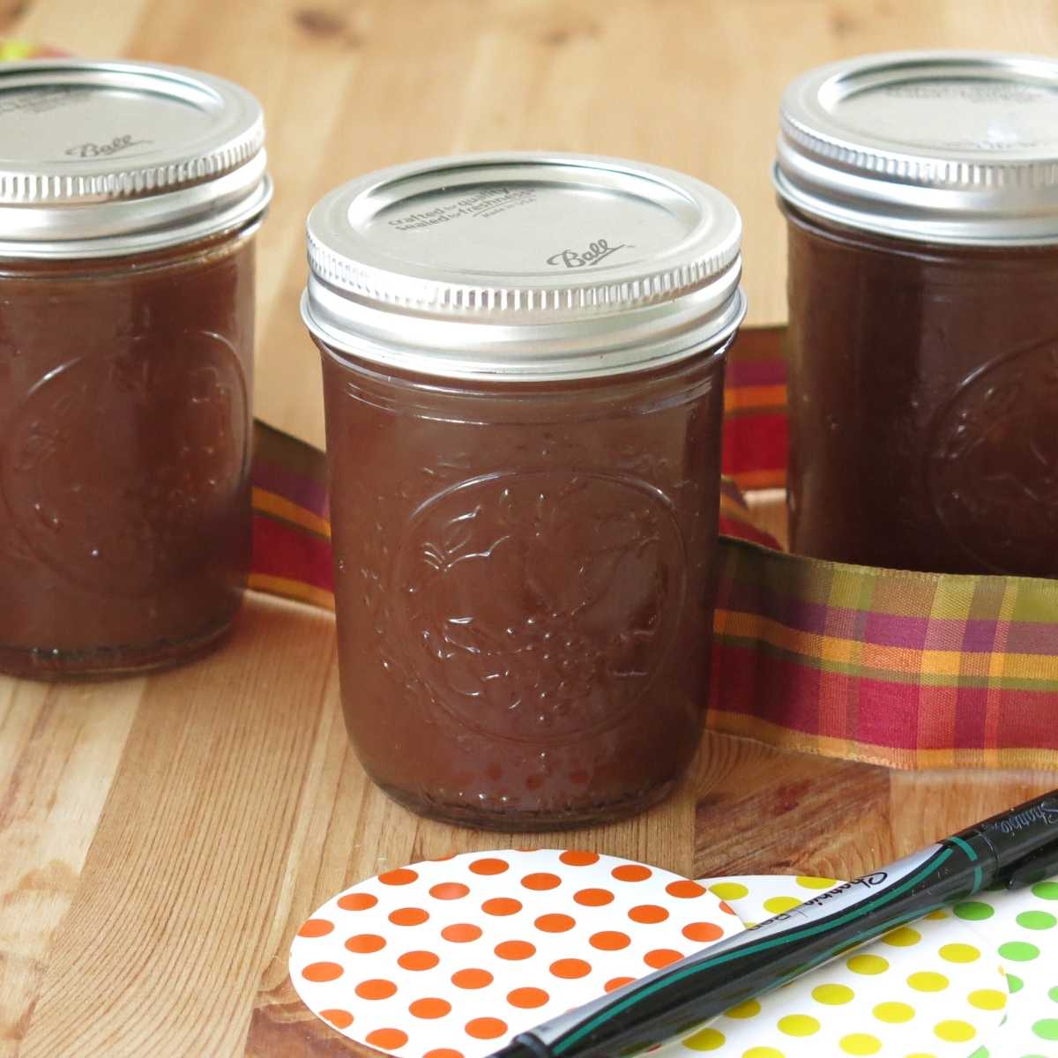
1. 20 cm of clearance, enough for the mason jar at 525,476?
Yes.
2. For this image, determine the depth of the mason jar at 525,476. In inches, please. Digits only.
18.2
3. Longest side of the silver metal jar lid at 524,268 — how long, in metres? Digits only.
0.071
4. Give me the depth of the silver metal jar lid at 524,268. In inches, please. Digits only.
18.2
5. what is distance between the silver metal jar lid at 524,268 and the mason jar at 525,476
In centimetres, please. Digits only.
3.4
